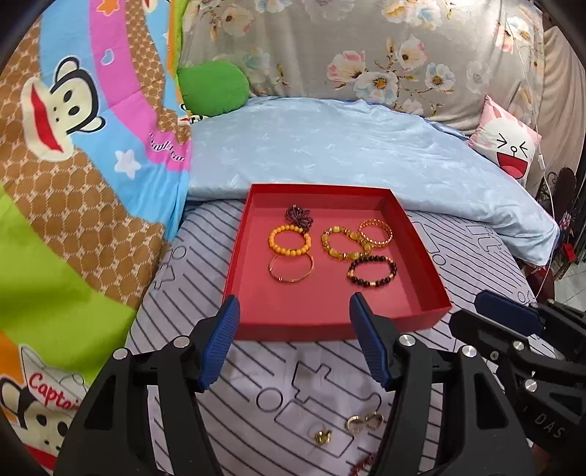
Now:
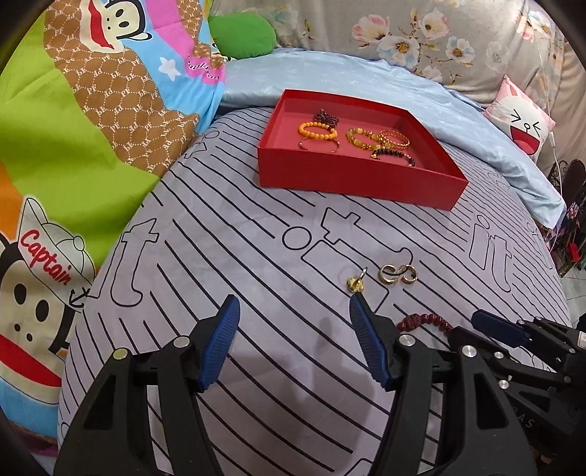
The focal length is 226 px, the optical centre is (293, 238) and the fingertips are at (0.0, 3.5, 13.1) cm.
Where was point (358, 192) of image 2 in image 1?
[331, 336]
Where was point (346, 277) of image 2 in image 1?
[314, 432]
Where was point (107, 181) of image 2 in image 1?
[86, 317]
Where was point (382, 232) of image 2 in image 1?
[352, 380]
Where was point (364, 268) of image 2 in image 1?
[332, 422]
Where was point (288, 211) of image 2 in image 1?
[259, 370]
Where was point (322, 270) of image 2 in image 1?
[293, 428]
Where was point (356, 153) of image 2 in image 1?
[332, 269]
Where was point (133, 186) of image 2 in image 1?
[111, 322]
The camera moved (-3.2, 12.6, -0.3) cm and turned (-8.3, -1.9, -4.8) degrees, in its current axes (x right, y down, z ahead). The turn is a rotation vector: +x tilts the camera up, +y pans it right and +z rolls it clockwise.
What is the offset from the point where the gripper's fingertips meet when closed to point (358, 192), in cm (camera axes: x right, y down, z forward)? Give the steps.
Match in image 1: (331, 336)
Lens distortion: too large to triangulate
Estimated depth ≈ 23.3 cm
Right of the camera ≈ 7.0 cm
Down from the camera ≈ -4.9 cm
Offset = (right, down, depth) − fingertips = (7.0, -4.9, 23.3) − (0.0, 3.5, 13.1) = (7.0, -8.4, 10.2) cm
Between the fingers? no
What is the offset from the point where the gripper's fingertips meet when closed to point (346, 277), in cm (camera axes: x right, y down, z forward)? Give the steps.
Match in image 1: (314, 432)
Lens distortion: too large to triangulate
Estimated depth ≈ 17.7 cm
Right of the camera ≈ 4.3 cm
Down from the camera ≈ 3.2 cm
Offset = (right, down, depth) − fingertips = (4.3, 3.2, 17.7) − (0.0, 3.5, 13.1) = (4.3, -0.3, 4.6) cm
Between the fingers? no
